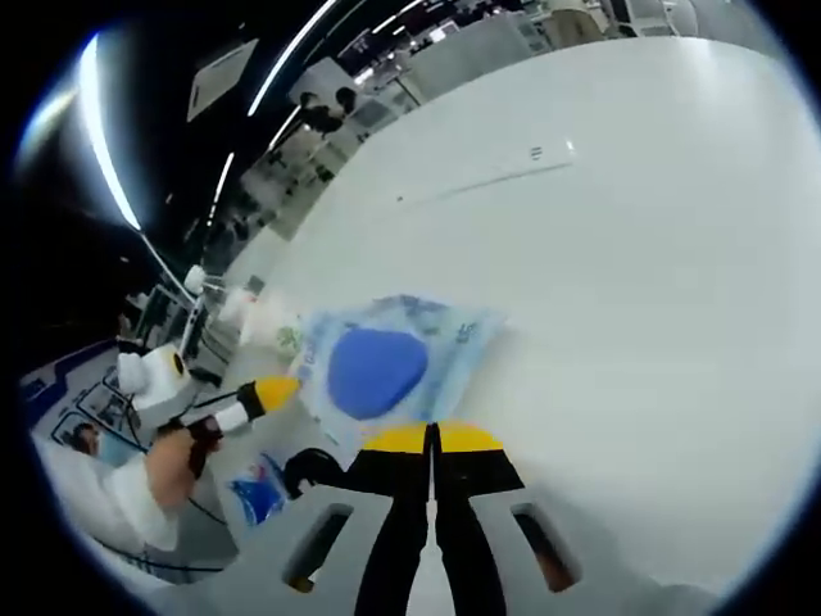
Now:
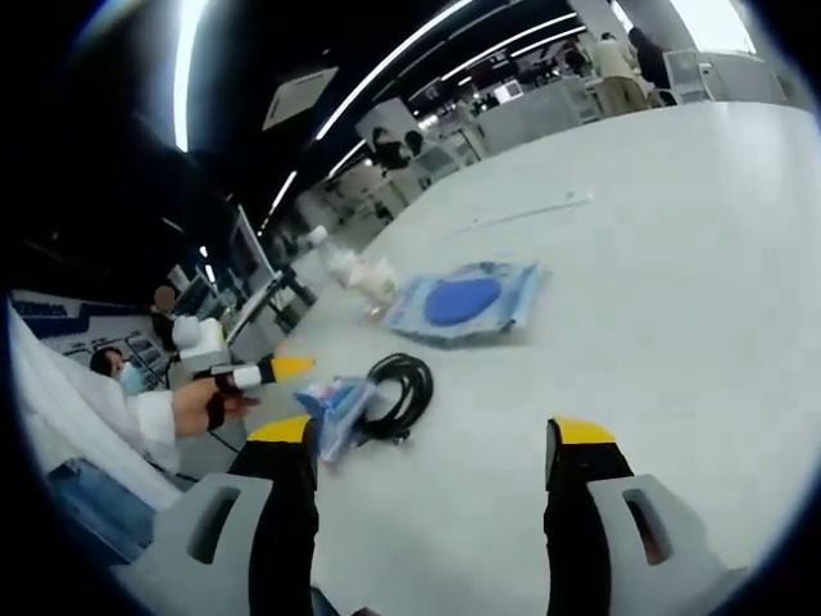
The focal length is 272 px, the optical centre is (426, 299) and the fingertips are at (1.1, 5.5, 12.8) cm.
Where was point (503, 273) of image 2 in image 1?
[431, 327]
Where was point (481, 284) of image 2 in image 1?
[401, 343]
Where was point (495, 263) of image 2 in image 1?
[421, 301]
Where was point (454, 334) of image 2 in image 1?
[366, 432]
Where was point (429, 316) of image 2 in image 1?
[333, 394]
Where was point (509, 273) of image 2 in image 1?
[441, 329]
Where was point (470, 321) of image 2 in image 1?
[384, 417]
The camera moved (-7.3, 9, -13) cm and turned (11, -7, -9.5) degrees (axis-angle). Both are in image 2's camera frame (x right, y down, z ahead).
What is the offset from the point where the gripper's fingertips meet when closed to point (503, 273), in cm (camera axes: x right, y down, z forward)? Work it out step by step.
In image 1: (431, 327)
Lens distortion: small
Without the rotation = (431, 327) rotated by (-11, 7, 9.5) degrees = (456, 385)
Disparity in y = 385 − 273 = 112 px
Pixels from centre = 385 − 299 = 86 px
Depth = (focal length × move down − pixels from centre × move ahead) / disparity = (272 × 9 − 86 × (-13)) / 112 = (2448 − (-1118)) / 112 = 3566 / 112 = 31.8 cm
Right of the camera ≈ 9.4 cm
Down from the camera ≈ -3.1 cm
Offset = (right, down, depth) − fingertips = (9.4, -3.1, 31.8) − (1.1, 5.5, 12.8) = (8.3, -8.6, 19.0) cm
Between the fingers? no
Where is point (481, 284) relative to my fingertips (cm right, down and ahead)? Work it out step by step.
In image 1: (401, 343)
Lens distortion: small
Without the rotation = (401, 343) rotated by (-11, 7, 9.5) degrees = (422, 396)
Disparity in y = 396 − 284 = 112 px
Pixels from centre = 396 − 299 = 97 px
Depth = (focal length × move down − pixels from centre × move ahead) / disparity = (272 × 9 − 97 × (-13)) / 112 = (2448 − (-1261)) / 112 = 3709 / 112 = 33.1 cm
Right of the camera ≈ 6.9 cm
Down from the camera ≈ -1.9 cm
Offset = (right, down, depth) − fingertips = (6.9, -1.9, 33.1) − (1.1, 5.5, 12.8) = (5.8, -7.4, 20.3) cm
Between the fingers? no
